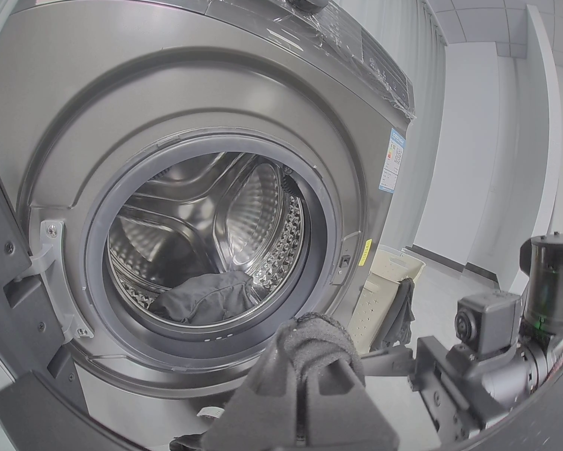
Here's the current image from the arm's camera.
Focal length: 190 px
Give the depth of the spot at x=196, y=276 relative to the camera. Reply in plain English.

The spot at x=196, y=276 sits about 19.8 inches away.

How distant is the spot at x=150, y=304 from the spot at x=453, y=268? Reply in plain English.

104.5 inches or so.

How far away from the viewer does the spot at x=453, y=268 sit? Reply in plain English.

It's about 67.6 inches away.

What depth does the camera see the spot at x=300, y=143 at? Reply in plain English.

Estimated at 8.3 inches.

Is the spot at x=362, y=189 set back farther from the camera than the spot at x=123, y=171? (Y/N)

Y

